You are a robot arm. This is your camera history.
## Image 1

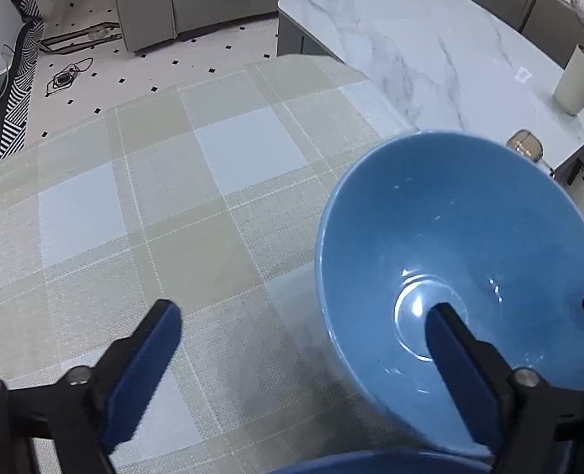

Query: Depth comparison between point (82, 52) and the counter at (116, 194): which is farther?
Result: point (82, 52)
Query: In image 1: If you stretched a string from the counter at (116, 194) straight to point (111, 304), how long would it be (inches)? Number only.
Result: 5
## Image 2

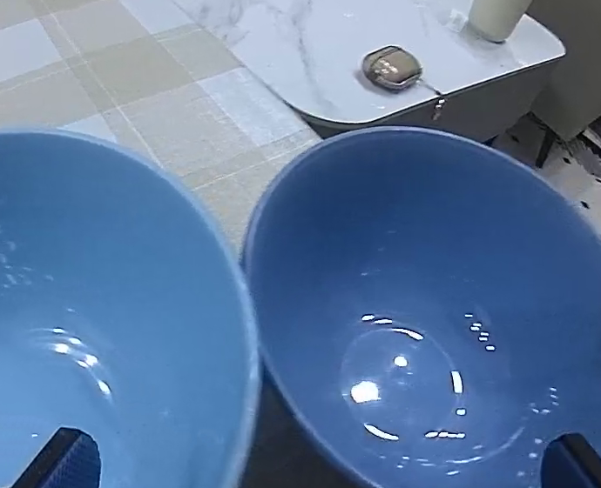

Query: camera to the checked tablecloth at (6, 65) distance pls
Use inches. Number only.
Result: 16
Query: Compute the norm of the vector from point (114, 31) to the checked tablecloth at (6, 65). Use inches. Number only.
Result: 5
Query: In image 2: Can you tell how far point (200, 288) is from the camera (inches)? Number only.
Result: 8
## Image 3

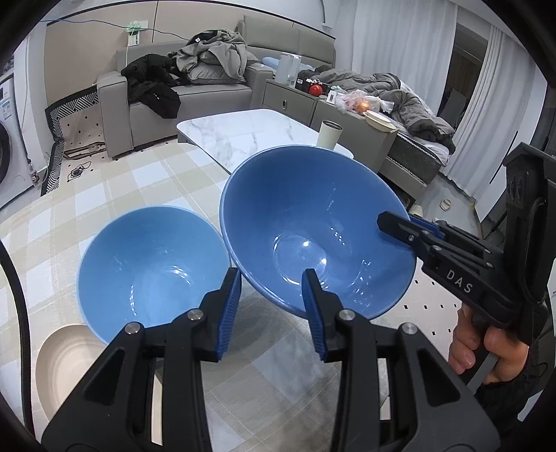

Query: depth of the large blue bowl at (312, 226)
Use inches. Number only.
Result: 9
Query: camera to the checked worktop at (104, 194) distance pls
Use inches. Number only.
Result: 17
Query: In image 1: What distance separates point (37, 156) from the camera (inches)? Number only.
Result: 13
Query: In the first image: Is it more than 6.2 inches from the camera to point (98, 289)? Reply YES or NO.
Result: YES
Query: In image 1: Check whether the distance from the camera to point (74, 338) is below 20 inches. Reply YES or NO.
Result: YES
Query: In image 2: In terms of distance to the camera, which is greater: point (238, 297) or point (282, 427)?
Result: point (282, 427)
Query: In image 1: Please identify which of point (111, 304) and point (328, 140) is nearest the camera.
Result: point (111, 304)
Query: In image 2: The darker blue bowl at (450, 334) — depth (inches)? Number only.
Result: 11
